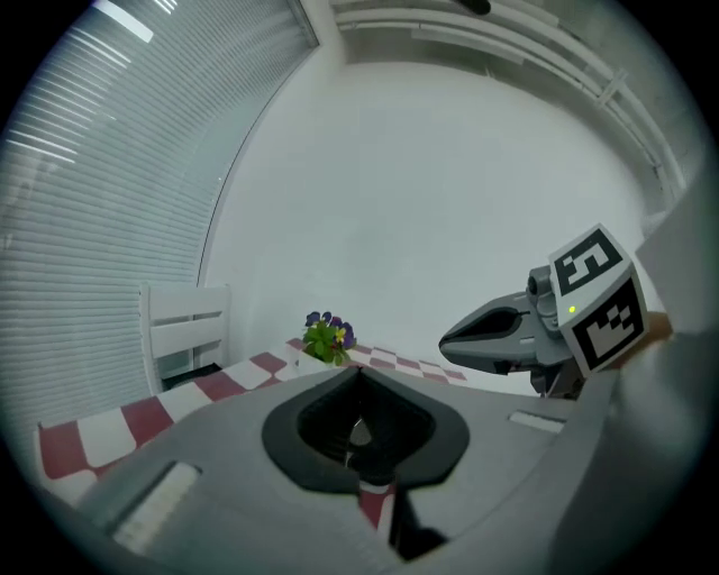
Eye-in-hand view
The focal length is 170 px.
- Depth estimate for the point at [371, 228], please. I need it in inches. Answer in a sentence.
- In camera coordinates, the point at [371, 228] has a depth of 25.8 inches.
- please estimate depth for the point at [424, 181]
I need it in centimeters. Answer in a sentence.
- The point at [424, 181] has a depth from the camera of 61.4 centimeters.
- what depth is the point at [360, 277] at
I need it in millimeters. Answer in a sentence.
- The range from the camera to the point at [360, 277] is 664 millimeters.
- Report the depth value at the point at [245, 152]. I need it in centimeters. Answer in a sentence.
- From the lens, the point at [245, 152] is about 50.3 centimeters away.
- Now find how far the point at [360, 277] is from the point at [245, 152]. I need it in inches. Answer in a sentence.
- A straight line from the point at [245, 152] to the point at [360, 277] would be 28.0 inches long.
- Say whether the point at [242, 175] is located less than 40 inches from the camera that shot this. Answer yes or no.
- Yes.
